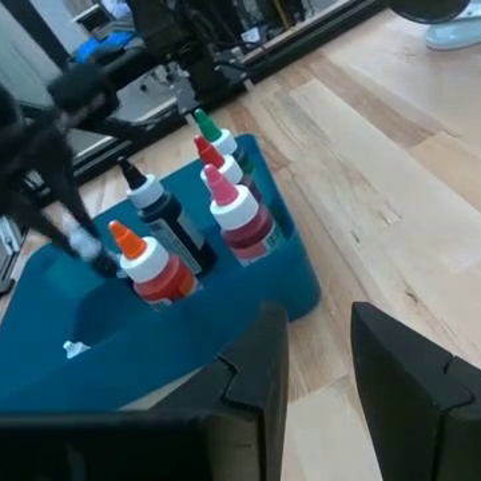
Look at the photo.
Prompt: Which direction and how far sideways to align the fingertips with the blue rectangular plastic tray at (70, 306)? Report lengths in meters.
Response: left by 0.216

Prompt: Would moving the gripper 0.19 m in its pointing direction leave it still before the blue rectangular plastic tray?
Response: yes

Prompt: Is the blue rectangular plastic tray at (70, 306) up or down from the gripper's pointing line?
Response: down

